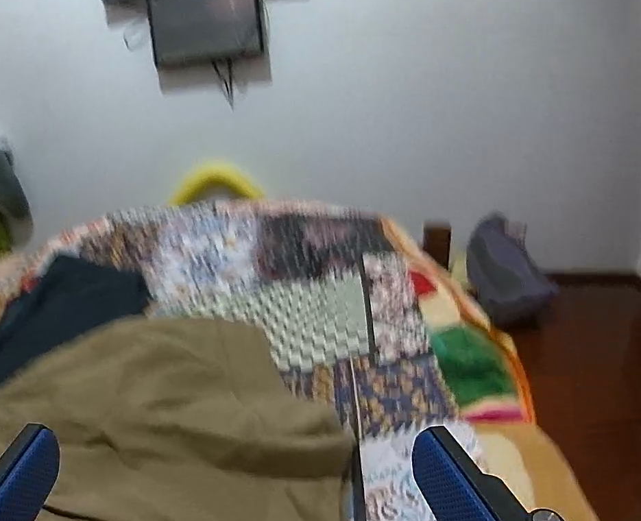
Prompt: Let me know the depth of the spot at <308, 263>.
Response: about 72.5 centimeters

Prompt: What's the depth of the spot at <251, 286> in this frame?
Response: about 70.0 centimeters

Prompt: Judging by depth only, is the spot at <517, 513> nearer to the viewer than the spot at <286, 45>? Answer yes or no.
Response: yes

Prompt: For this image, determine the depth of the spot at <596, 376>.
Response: about 129.8 centimeters

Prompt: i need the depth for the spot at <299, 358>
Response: about 53.1 centimeters

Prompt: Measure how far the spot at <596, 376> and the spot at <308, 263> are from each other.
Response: about 127.5 centimeters

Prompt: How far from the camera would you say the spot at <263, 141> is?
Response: about 157.2 centimeters

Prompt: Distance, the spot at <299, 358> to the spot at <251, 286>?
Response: about 20.8 centimeters

